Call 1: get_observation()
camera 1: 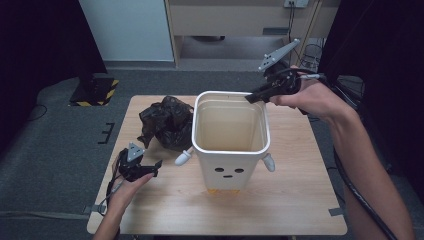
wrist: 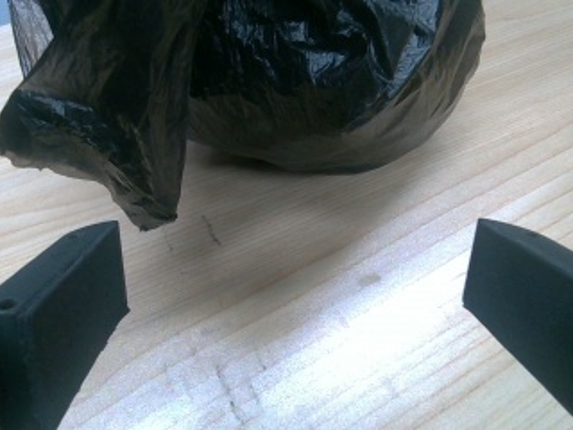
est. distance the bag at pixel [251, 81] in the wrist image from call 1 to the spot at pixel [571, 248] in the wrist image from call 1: 16 cm
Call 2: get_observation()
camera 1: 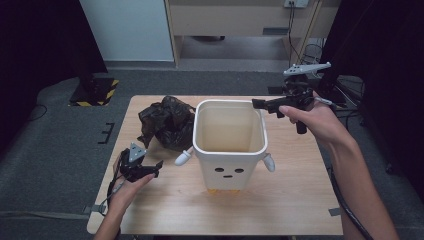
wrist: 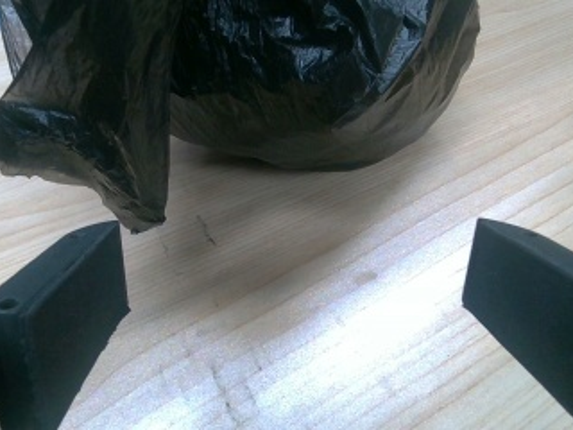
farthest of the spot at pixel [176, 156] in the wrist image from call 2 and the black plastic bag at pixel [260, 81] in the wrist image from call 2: the spot at pixel [176, 156] in the wrist image from call 2
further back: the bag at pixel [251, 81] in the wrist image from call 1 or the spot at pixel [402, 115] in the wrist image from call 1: the spot at pixel [402, 115] in the wrist image from call 1
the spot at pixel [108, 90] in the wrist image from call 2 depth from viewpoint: 9 cm
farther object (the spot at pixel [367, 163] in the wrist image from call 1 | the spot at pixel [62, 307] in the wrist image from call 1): the spot at pixel [367, 163] in the wrist image from call 1
